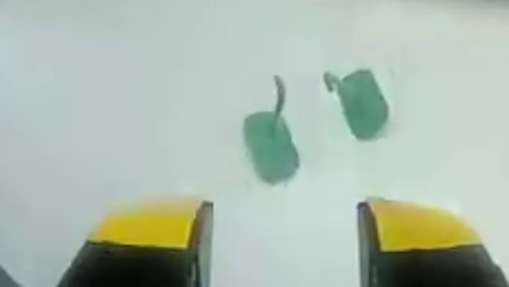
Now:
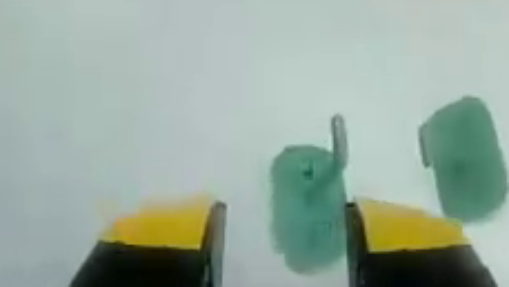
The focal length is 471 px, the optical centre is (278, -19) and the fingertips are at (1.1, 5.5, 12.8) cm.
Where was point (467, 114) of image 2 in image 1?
[362, 74]
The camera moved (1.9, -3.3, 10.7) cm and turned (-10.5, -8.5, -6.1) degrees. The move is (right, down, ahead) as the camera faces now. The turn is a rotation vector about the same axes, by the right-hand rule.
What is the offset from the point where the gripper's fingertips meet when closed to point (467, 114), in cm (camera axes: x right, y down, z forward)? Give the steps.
Same point in image 1: (362, 74)
Lens distortion: too large to triangulate
Depth: about 15.0 cm
Right of the camera: about 6.6 cm
Down from the camera: about 4.6 cm
From the fingertips = (right, down, depth) - fingertips = (6.6, 4.6, 15.0) - (1.1, 5.5, 12.8) = (5.5, -0.9, 2.2) cm
Would the fingertips close on that exact spot? no
